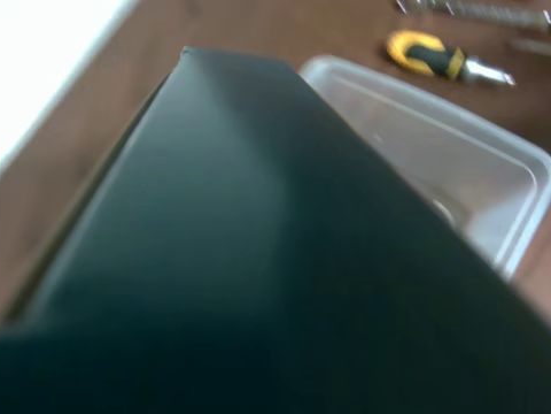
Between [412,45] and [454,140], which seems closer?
[454,140]

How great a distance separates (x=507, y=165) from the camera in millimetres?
276

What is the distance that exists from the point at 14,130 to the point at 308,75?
35.0cm

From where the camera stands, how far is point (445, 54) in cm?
37.2

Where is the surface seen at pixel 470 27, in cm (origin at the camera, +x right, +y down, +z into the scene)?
(20.4, -18.9, 40.9)

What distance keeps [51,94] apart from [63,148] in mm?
80

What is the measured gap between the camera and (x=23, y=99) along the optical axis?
0.40 m

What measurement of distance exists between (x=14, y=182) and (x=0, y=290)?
122mm

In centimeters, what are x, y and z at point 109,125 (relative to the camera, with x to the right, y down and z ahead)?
(-19.0, -9.3, 41.0)

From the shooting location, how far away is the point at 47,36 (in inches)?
15.55

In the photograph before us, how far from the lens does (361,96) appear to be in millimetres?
287

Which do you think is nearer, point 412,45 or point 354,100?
point 354,100

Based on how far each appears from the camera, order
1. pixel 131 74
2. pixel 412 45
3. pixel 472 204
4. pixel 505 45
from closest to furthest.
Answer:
pixel 472 204, pixel 412 45, pixel 505 45, pixel 131 74

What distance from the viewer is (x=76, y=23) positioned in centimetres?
42.0

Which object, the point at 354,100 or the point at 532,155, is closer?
the point at 532,155

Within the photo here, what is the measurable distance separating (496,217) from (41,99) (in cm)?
49.8

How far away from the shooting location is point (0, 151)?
40.2cm

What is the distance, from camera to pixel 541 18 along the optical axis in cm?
40.3

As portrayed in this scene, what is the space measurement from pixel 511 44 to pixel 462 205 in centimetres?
18.6

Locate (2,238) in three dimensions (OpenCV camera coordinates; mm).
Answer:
(-295, 34, 376)

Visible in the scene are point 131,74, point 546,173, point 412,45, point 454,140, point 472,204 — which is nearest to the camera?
point 546,173

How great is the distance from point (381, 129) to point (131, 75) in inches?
11.71

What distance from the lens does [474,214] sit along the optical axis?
34.3cm
